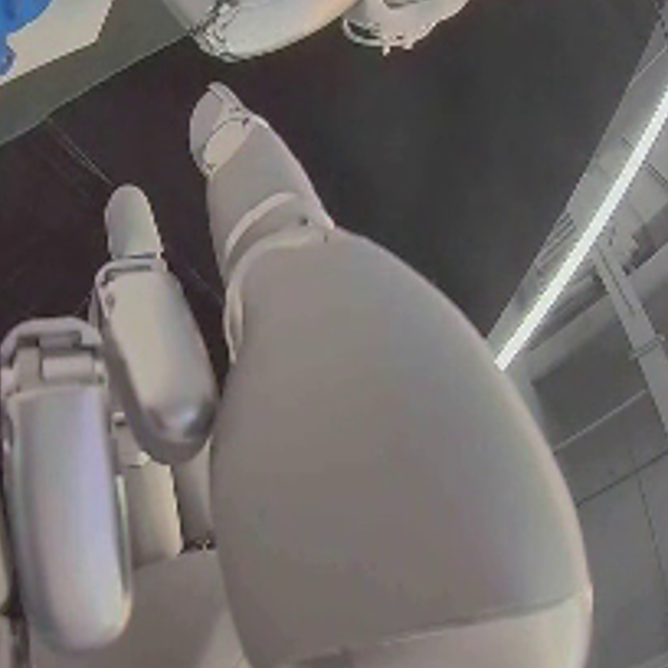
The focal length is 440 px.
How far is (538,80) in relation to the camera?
0.917m

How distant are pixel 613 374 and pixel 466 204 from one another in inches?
78.26

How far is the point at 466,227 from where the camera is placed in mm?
1063

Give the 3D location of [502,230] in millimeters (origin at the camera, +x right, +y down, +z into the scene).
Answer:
(437, -203, 1091)

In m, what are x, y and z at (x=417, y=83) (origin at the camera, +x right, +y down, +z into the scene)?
(0.189, -0.421, 0.880)

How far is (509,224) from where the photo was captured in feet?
3.565

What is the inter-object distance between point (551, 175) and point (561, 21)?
1.009 ft

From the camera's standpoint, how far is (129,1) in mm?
359

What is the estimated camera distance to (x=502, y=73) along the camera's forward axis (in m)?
0.896

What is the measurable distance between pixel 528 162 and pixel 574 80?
0.202 metres

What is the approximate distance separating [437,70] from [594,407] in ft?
7.321

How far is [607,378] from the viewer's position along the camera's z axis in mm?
2444

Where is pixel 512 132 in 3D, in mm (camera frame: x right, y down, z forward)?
(432, -368, 968)

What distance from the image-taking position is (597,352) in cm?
254.1

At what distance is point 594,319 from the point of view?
261.5 cm

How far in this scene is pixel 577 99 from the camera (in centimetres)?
95.8
